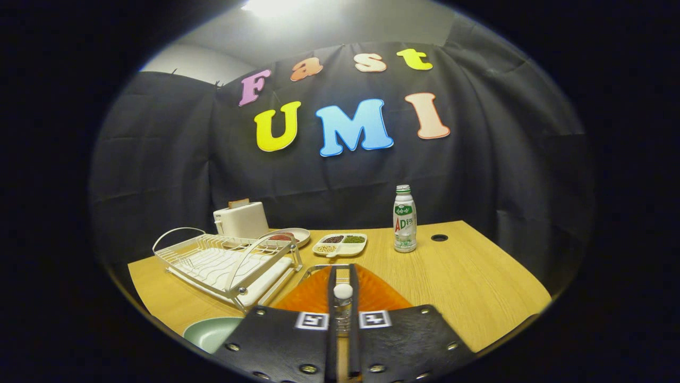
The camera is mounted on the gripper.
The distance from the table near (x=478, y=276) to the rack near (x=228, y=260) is 0.593 meters.
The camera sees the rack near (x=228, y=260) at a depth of 0.377 meters.
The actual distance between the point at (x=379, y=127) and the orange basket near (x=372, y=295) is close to 0.734 meters.
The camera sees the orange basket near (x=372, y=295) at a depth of 0.092 meters.
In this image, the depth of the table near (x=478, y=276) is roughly 0.214 meters.
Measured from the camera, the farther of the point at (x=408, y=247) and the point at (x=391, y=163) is the point at (x=391, y=163).
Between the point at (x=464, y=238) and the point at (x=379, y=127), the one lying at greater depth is the point at (x=379, y=127).
